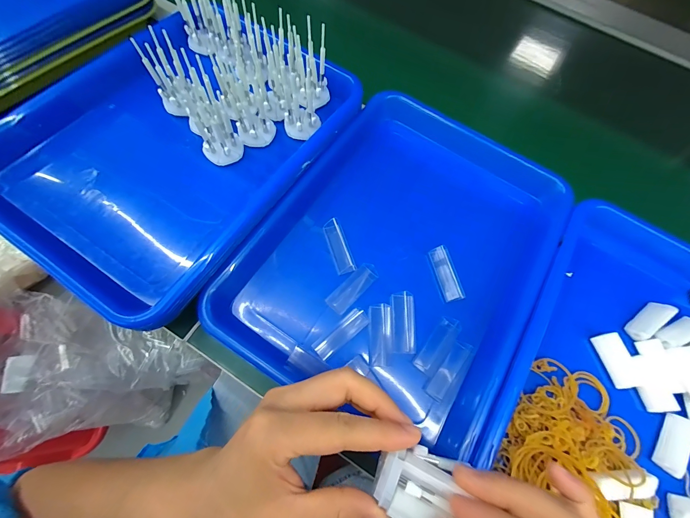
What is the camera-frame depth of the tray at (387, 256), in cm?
30.2
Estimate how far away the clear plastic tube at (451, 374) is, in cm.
26.2
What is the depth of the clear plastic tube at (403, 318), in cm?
27.6
